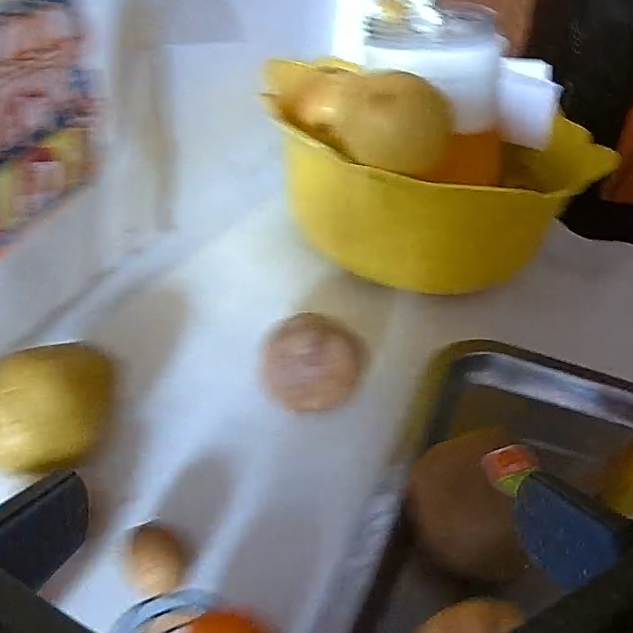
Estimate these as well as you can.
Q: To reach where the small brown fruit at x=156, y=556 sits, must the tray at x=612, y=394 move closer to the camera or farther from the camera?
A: closer
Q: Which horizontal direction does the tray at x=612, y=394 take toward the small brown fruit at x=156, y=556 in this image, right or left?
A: left
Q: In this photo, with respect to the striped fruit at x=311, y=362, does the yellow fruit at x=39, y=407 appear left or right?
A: left
